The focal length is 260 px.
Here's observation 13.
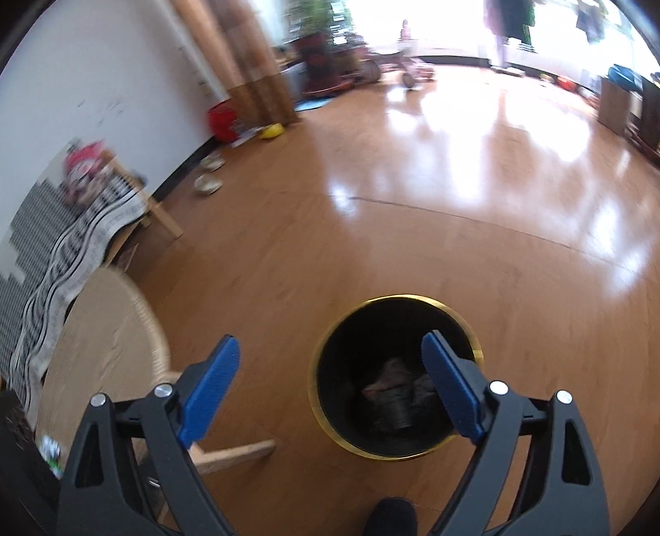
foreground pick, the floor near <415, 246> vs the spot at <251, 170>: floor near <415, 246>
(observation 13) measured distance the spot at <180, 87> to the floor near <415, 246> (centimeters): 212
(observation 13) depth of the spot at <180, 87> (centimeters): 142
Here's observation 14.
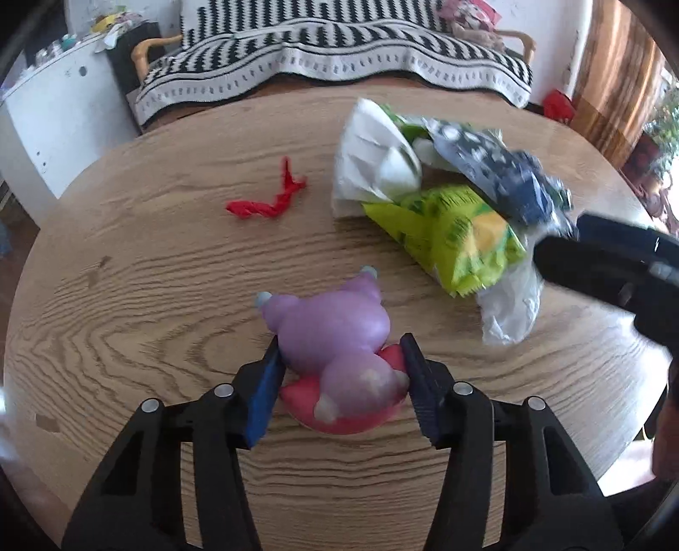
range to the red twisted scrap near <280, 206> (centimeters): 19
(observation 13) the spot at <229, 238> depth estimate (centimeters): 103
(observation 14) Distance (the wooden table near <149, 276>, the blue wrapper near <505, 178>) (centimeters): 27
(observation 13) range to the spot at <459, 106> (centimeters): 120
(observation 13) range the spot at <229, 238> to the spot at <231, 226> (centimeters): 7
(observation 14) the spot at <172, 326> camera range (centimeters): 14
